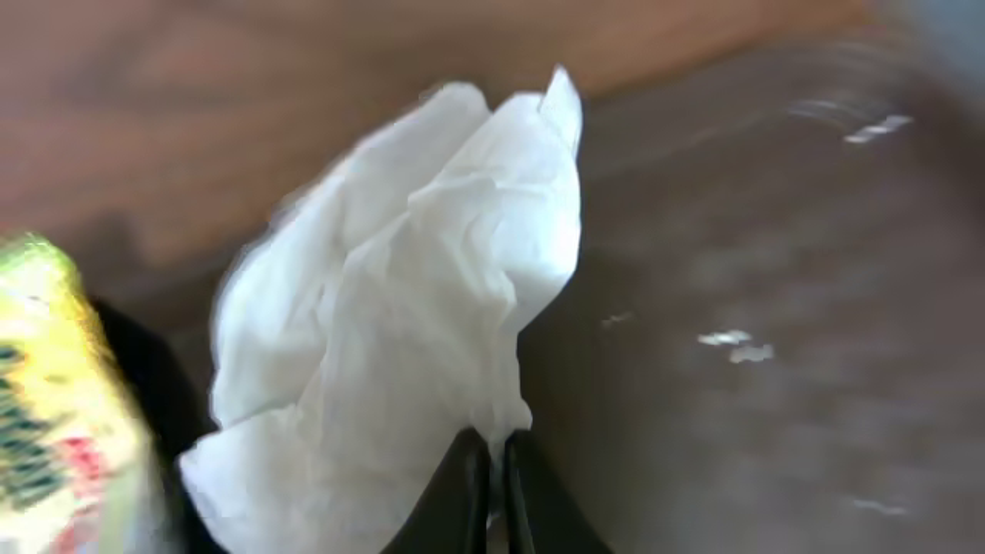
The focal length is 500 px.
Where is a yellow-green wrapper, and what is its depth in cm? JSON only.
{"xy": [54, 402], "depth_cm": 11.6}
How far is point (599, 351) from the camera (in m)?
0.13
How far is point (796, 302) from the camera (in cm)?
13.5
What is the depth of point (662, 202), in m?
0.14
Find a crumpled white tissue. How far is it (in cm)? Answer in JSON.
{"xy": [402, 310], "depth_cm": 12.3}
